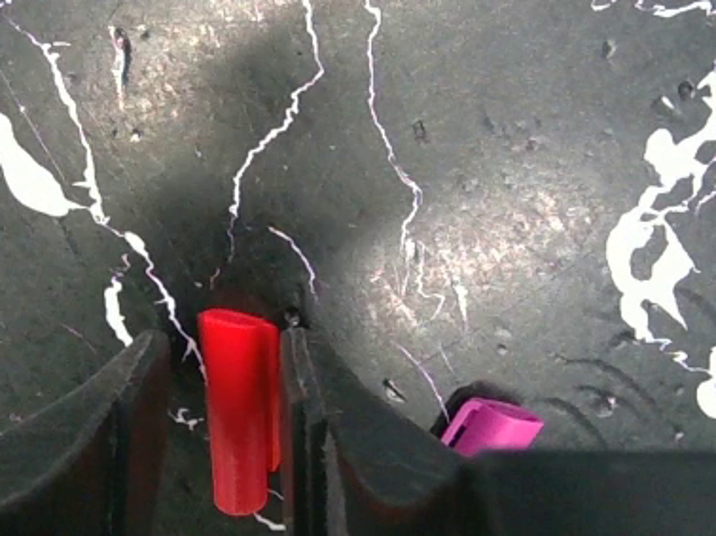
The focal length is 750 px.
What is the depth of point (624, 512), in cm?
3.1
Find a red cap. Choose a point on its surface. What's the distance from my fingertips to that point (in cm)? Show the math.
Where the fingertips would meet: pixel (224, 343), depth ~ 14.9 cm
Red cap: pixel (239, 345), depth ~ 14.4 cm
Forward = object depth - fingertip depth = 14.4 - 14.9 = -0.5 cm
Right of the fingertips ~ 0.3 cm
Down from the fingertips ~ 0.0 cm
Total distance = sqrt(forward**2 + right**2 + down**2) = sqrt((-0.5)**2 + 0.3**2 + 0.0**2) = 0.6 cm
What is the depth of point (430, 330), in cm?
15.2
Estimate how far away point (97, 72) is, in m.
0.141
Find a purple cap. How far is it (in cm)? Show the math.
Location: (483, 423)
Opposite edges: (449, 427), (542, 427)
Size in the image = 542 - 449 = 93 px
Physical size ~ 1.8 cm
Distance from the camera = focal length * physical size / size in the image = 750 * 1.8 / 93 = 14.5 cm
